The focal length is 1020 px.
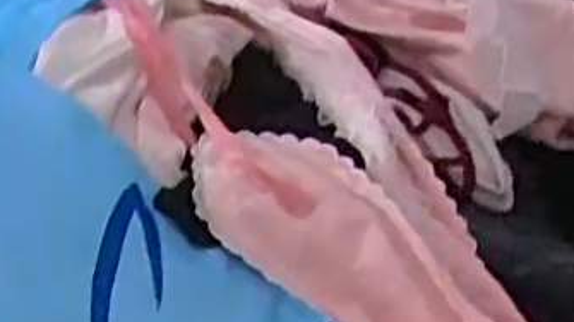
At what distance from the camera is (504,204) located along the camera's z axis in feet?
2.540

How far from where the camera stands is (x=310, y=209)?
0.595 meters

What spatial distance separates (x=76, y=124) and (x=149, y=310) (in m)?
0.120

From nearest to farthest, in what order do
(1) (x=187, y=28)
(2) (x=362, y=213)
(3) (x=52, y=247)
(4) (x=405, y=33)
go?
(3) (x=52, y=247) < (2) (x=362, y=213) < (1) (x=187, y=28) < (4) (x=405, y=33)

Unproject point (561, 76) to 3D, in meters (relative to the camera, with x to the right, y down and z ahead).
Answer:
(0.231, -0.072, 0.869)

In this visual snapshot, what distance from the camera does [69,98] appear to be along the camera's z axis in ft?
1.955

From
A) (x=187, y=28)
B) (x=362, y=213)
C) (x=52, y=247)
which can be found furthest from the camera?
(x=187, y=28)

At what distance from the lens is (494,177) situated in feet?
2.541

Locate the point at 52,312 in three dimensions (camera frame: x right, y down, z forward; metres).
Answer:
(-0.126, 0.081, 0.543)

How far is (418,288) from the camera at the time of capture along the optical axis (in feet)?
1.947

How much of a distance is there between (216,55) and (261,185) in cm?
16.2

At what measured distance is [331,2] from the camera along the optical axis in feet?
2.827

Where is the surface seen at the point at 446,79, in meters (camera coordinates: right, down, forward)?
(0.134, -0.069, 0.866)

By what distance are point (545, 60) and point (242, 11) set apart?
10.52 inches

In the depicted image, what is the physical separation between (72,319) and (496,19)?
17.81 inches

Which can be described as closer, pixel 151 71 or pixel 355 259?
pixel 355 259

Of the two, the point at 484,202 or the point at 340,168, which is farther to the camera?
the point at 484,202

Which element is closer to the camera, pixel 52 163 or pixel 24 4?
pixel 52 163

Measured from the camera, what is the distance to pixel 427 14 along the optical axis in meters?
0.835

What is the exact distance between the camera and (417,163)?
2.234 feet

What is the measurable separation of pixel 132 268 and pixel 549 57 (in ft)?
1.491

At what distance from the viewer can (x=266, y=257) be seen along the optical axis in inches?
22.57

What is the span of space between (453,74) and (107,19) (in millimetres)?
309
